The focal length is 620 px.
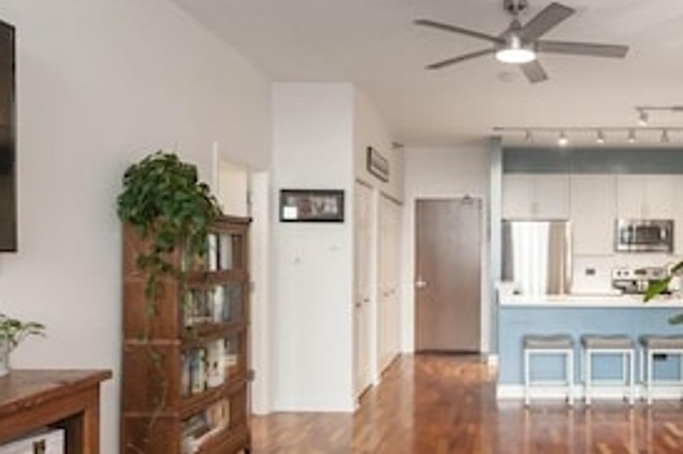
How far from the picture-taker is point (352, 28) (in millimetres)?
3999

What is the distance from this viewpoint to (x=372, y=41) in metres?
4.20

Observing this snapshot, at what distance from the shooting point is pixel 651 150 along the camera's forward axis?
7083mm

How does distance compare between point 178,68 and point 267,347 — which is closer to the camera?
point 178,68

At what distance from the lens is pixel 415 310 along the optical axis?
26.5 feet

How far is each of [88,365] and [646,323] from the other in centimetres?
438

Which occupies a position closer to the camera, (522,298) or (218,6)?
(218,6)

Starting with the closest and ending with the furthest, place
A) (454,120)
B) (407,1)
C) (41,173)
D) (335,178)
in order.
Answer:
(41,173), (407,1), (335,178), (454,120)

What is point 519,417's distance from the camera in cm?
479

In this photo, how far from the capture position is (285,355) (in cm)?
537

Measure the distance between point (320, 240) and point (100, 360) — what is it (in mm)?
2263

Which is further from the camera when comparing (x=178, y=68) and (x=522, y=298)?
(x=522, y=298)

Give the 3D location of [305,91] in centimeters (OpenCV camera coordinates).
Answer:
(-22, -113, 537)

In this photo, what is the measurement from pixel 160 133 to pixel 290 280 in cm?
193

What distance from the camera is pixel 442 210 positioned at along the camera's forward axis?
26.4 ft

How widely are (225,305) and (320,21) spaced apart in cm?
180

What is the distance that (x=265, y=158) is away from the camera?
5.28 metres

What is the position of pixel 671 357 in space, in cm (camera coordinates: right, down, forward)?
(307, 122, 519)

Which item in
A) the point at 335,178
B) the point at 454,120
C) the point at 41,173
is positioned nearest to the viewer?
the point at 41,173

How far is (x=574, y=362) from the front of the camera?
5.31 m

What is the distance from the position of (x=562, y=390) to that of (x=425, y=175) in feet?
11.9

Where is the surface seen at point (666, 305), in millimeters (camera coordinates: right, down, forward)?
(2920, 702, 5022)

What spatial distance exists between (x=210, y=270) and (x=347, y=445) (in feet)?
5.26
